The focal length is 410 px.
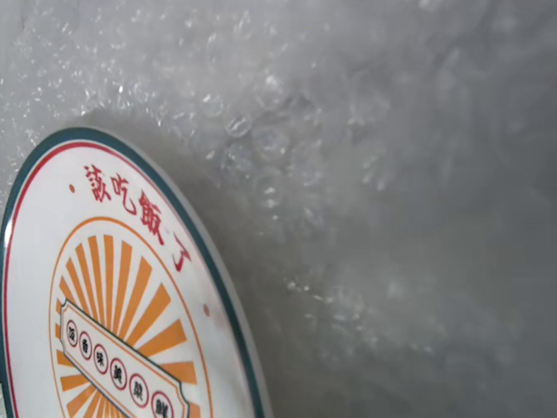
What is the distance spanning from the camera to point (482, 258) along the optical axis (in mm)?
81

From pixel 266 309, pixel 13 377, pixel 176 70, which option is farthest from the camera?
pixel 13 377

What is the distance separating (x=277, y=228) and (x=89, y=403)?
0.111m

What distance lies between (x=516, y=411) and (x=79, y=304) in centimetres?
13.9

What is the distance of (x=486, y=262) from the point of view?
0.081m

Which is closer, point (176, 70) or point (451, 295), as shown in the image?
point (451, 295)

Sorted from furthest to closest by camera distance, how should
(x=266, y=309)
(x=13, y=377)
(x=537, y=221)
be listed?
1. (x=13, y=377)
2. (x=266, y=309)
3. (x=537, y=221)

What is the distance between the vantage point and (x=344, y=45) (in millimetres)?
95

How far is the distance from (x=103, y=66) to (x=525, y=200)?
0.141m

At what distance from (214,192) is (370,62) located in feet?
0.164

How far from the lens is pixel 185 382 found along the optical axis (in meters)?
0.113

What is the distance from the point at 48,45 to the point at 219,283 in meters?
0.150

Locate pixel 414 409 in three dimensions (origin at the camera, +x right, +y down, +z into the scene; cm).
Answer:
(2.6, 3.7, 8.6)

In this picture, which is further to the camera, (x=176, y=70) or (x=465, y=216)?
(x=176, y=70)

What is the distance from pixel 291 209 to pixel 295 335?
29 mm

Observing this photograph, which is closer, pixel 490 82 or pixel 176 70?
pixel 490 82

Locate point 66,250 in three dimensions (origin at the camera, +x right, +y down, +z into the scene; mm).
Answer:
(-87, 16, 152)

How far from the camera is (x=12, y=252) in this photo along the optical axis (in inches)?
6.85

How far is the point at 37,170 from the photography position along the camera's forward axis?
0.502ft

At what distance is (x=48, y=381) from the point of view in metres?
0.168

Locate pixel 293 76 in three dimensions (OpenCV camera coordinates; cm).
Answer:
(0.2, -2.9, 10.2)

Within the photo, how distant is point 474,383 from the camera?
81 millimetres

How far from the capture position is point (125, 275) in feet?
0.425
